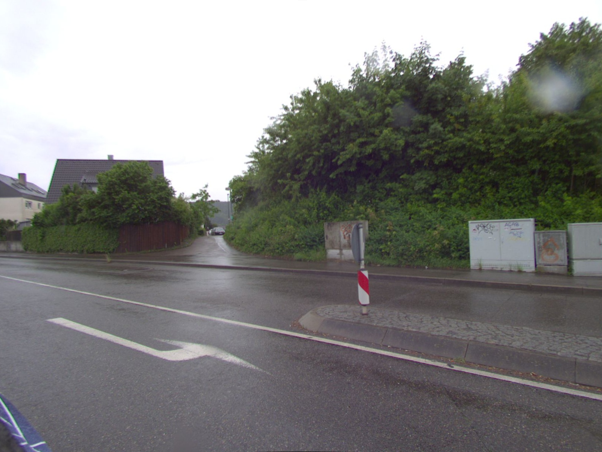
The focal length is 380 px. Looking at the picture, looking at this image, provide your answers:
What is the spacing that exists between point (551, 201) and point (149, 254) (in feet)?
66.8

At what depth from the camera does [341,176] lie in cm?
1759

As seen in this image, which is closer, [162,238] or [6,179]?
[162,238]

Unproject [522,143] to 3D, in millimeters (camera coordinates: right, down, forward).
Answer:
(8171, -2966, 13748)

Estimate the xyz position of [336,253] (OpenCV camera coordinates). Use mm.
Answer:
(1499, 1096, 15529)

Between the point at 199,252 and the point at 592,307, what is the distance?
1806cm

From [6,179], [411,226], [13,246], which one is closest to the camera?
[411,226]

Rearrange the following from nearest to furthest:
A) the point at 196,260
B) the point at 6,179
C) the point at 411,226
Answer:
the point at 411,226, the point at 196,260, the point at 6,179

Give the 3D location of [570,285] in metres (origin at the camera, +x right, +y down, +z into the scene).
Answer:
(6.22, 1.33, 8.61)

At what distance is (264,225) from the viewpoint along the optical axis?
21.2 meters

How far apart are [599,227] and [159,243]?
21.6 m

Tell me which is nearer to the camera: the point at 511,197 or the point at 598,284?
the point at 598,284

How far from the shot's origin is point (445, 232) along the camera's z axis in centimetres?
1271

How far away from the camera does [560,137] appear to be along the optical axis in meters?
12.8

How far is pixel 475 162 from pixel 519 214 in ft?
8.78

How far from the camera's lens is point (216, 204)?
47.6 metres

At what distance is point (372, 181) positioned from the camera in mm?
18282

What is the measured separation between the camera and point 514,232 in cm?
1132

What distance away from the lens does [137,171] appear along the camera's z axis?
73.4 ft

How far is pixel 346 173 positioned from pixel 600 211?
1026 centimetres

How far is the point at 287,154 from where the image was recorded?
18817 millimetres

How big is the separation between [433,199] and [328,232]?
4.57m

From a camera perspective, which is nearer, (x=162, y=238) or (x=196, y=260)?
(x=196, y=260)
